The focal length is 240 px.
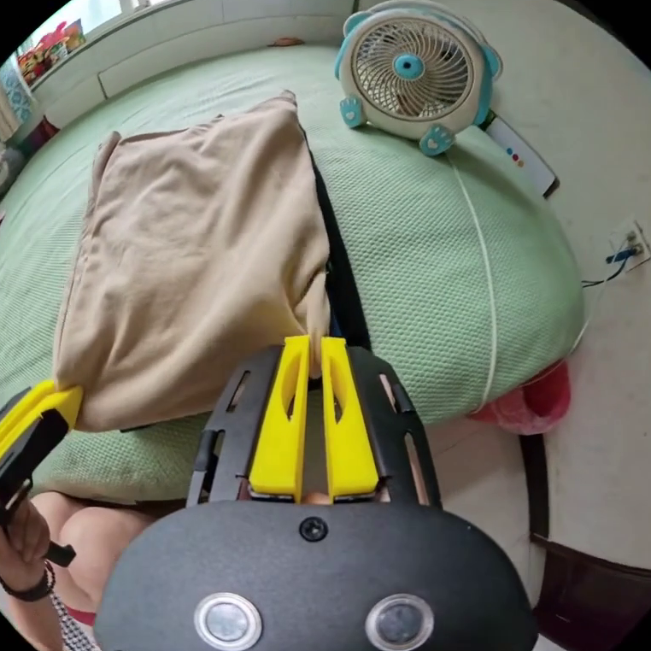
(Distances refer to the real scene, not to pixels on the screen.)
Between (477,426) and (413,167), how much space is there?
0.958 m

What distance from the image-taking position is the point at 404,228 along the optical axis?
349mm

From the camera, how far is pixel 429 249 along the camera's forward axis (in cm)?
34.6

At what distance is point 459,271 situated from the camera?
0.338 m

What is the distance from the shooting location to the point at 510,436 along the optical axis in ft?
2.686

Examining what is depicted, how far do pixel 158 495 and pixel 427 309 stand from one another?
19.15 inches

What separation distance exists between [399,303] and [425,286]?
0.166 feet

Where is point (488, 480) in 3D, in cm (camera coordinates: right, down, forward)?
(72.1, 65.7, 75.8)

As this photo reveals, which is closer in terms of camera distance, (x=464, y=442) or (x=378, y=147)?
(x=378, y=147)

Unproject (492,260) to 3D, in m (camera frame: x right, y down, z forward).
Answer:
(0.285, -0.116, 0.347)

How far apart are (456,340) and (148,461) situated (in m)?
0.461

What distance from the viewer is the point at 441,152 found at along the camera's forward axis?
397 millimetres

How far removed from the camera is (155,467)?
237mm

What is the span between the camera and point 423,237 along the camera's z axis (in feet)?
1.145

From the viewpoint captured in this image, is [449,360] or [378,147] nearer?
[449,360]

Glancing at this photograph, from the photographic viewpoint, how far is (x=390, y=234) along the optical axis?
345 mm

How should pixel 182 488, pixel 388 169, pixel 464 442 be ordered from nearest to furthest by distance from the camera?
pixel 182 488, pixel 388 169, pixel 464 442

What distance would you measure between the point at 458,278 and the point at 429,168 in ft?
0.809

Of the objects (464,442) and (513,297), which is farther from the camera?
(464,442)

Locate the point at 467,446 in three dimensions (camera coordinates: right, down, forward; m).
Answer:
(0.588, 0.480, 0.796)

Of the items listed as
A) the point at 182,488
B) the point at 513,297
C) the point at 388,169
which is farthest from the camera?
the point at 388,169

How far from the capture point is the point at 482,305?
0.324 meters

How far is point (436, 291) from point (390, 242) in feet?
0.327
